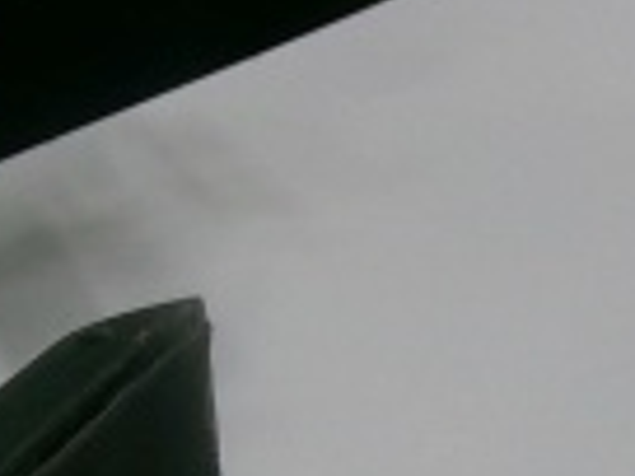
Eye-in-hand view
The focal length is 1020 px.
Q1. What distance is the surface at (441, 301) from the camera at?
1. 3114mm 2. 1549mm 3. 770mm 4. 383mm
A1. 4

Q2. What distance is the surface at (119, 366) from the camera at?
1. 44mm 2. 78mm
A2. 2

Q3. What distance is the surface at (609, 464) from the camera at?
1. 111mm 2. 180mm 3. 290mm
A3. 3

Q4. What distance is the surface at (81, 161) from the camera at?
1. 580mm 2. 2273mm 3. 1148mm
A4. 1

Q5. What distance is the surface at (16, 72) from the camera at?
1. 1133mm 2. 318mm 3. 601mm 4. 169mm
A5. 1

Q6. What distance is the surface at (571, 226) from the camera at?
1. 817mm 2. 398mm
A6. 2

